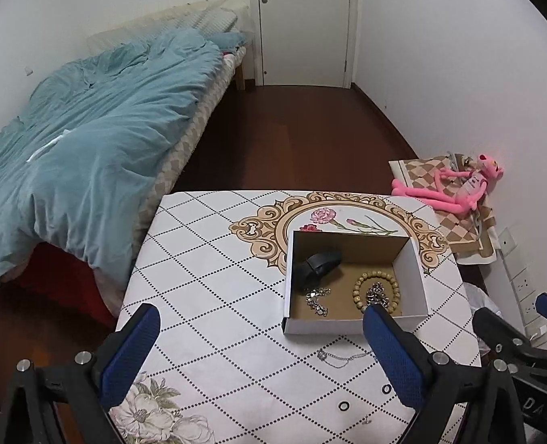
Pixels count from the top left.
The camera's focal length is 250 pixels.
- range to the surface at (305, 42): 70.4 in
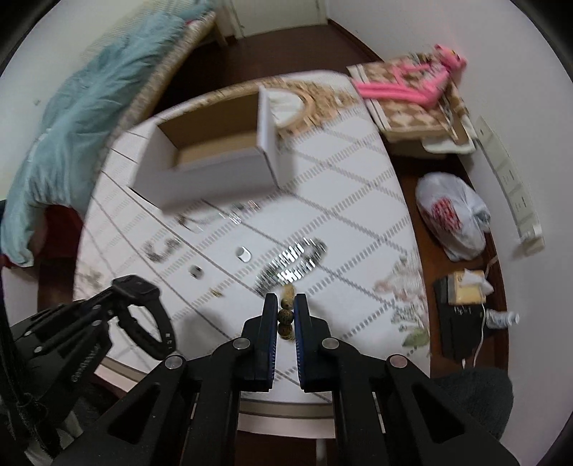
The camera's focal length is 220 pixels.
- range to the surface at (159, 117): 14.8 in
